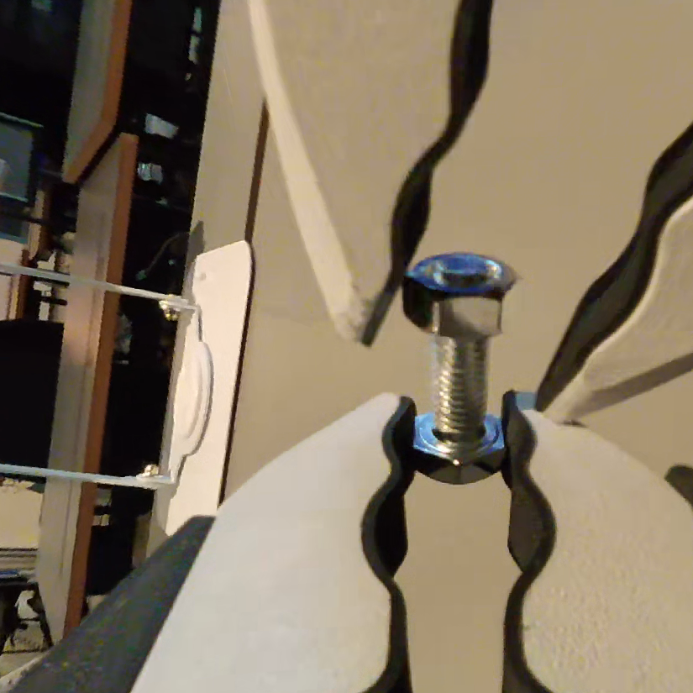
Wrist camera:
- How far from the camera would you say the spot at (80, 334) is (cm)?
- About 196.8 centimeters
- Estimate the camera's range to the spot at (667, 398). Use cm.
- About 16.3 centimeters
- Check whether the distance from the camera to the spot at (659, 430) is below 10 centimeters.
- Nope
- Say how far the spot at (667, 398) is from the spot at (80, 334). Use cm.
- About 195.8 centimeters
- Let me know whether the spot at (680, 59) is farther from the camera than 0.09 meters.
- Yep
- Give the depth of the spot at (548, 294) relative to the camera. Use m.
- About 0.212 meters
